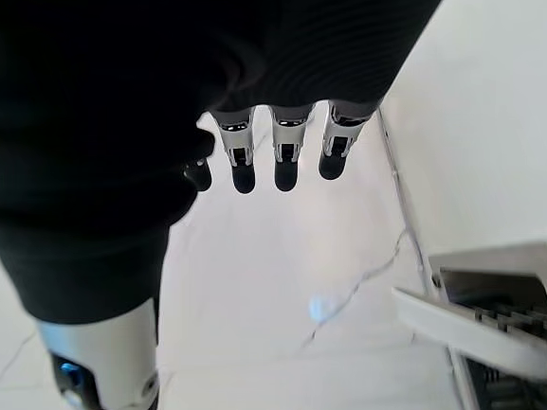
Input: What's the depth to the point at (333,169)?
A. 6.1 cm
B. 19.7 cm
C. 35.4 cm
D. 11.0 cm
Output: B. 19.7 cm
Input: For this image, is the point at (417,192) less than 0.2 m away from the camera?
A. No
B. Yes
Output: A. No
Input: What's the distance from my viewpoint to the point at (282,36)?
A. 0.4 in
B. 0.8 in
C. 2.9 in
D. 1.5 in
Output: C. 2.9 in
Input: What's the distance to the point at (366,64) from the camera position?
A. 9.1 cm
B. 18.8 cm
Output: A. 9.1 cm
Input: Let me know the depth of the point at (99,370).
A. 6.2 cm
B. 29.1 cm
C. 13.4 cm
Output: A. 6.2 cm
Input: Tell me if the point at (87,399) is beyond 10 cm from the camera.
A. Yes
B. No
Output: B. No
